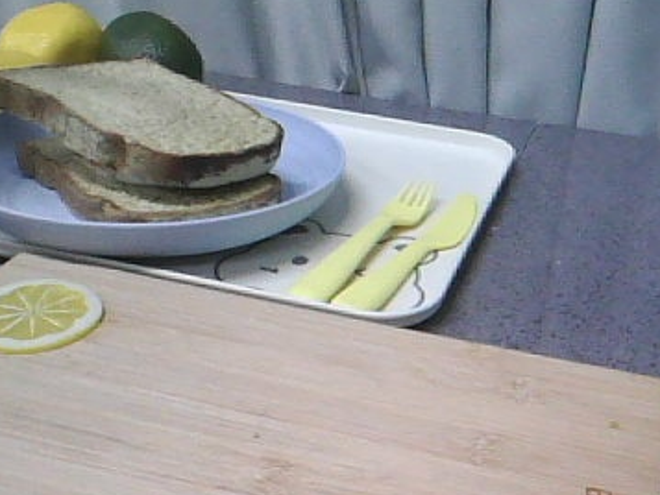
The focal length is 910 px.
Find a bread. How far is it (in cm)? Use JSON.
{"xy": [150, 124], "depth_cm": 48.9}
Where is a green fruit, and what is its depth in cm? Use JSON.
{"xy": [137, 34], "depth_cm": 62.8}
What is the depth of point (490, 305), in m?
0.487
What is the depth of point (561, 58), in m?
0.700
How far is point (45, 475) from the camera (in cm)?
33.5
